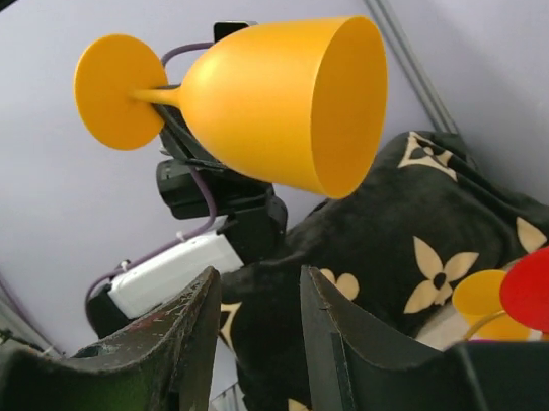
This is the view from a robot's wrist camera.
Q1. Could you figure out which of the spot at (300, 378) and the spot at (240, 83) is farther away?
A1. That would be the spot at (300, 378).

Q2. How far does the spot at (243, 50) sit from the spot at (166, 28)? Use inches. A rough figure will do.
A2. Roughly 28 inches.

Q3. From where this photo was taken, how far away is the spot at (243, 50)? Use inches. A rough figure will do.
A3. I'd estimate 7 inches.

